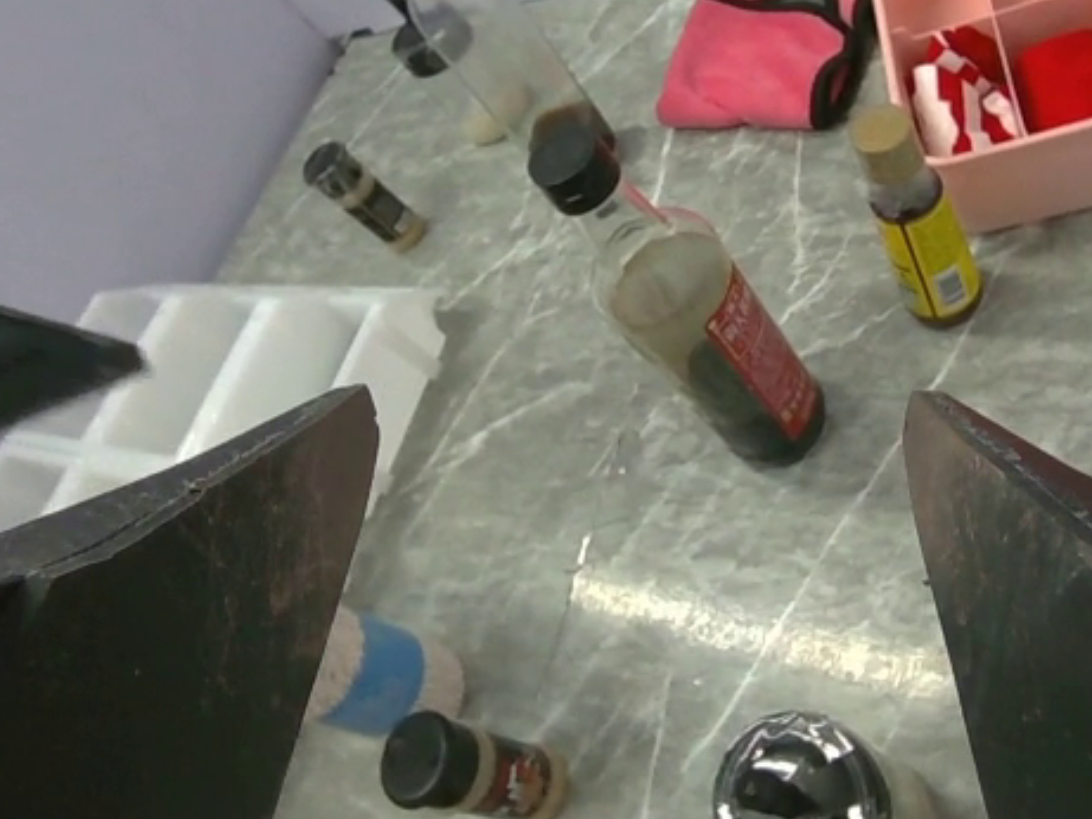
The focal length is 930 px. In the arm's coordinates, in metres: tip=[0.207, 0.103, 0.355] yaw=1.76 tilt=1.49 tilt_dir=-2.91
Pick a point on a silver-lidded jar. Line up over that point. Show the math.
Silver-lidded jar: pixel (804, 798)
Going straight down, the gripper lands at: (1012, 746)
Offset right in the picture ≈ -0.059 m
Offset up in the picture ≈ -0.030 m
Picture right, in the arm's axes = (cos(yaw), sin(yaw)) = (cos(1.76), sin(1.76)) = (-0.188, 0.982)
Picture up, in the arm's axes = (-sin(yaw), cos(yaw)) = (-0.982, -0.188)
Move = offset right × picture right + offset up × picture up = -0.059 × (-0.188, 0.982) + (-0.030) × (-0.982, -0.188) = (0.041, -0.052) m
New position = tip + move = (0.207, 0.103) + (0.041, -0.052) = (0.248, 0.051) m
Length of the move = √(0.041² + (-0.052)²) = 0.066 m
Already lined up (within 0.02 m)? 0.066 ≥ 0.02, so no
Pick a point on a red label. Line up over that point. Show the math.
Red label: pixel (740, 327)
Going straight down, the gripper lands at: (1012, 746)
Offset right in the picture ≈ -0.068 m
Offset up in the picture ≈ 0.163 m
Picture right, in the arm's axes = (cos(yaw), sin(yaw)) = (cos(1.76), sin(1.76)) = (-0.188, 0.982)
Picture up, in the arm's axes = (-sin(yaw), cos(yaw)) = (-0.982, -0.188)
Move = offset right × picture right + offset up × picture up = -0.068 × (-0.188, 0.982) + 0.163 × (-0.982, -0.188) = (-0.147, -0.097) m
New position = tip + move = (0.207, 0.103) + (-0.147, -0.097) = (0.060, 0.006) m
Length of the move = √((-0.147)² + (-0.097)²) = 0.176 m
Already lined up (within 0.02 m)? 0.176 ≥ 0.02, so no
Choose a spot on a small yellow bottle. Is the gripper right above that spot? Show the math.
Small yellow bottle: pixel (929, 256)
Going straight down, the gripper lands at: (1012, 746)
Offset right in the picture ≈ 0.014 m (measured parallel to the ground, though from here the point appears left of the landing spot)
Offset up in the picture ≈ 0.219 m
Picture right, in the arm's axes = (cos(yaw), sin(yaw)) = (cos(1.76), sin(1.76)) = (-0.188, 0.982)
Picture up, in the arm's axes = (-sin(yaw), cos(yaw)) = (-0.982, -0.188)
Move = offset right × picture right + offset up × picture up = 0.014 × (-0.188, 0.982) + 0.219 × (-0.982, -0.188) = (-0.218, -0.027) m
New position = tip + move = (0.207, 0.103) + (-0.218, -0.027) = (-0.011, 0.076) m
Length of the move = √((-0.218)² + (-0.027)²) = 0.220 m
Lined up (within 0.02 m)? 0.220 ≥ 0.02, so no
